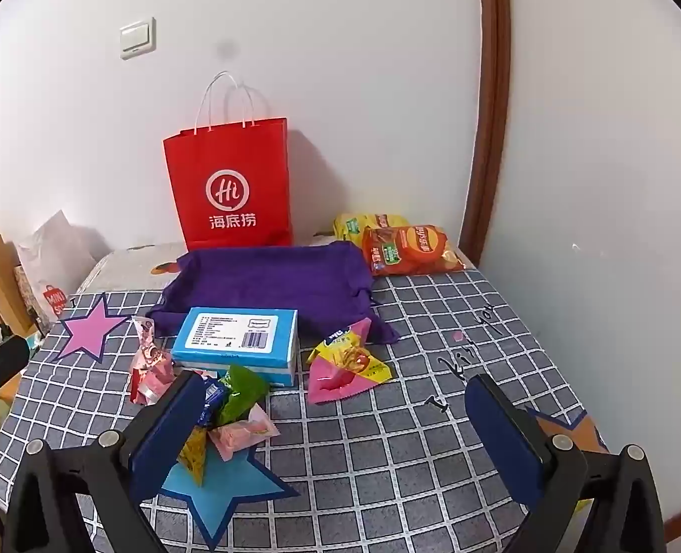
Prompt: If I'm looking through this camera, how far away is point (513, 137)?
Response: 22.8 inches

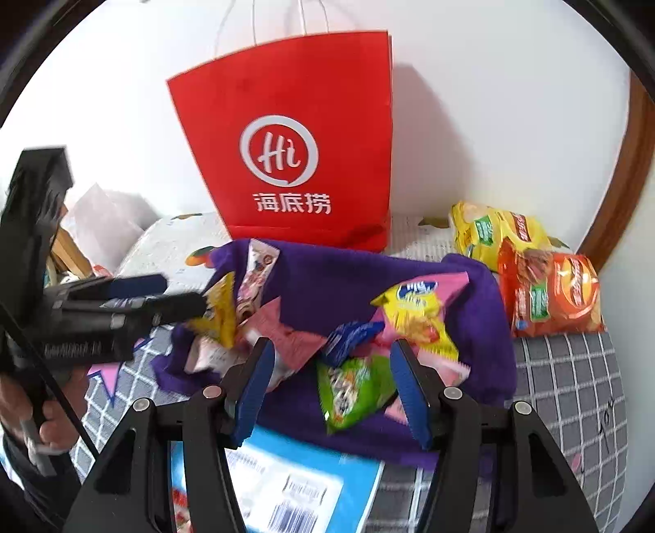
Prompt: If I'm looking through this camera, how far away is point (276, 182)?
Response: 10.2 inches

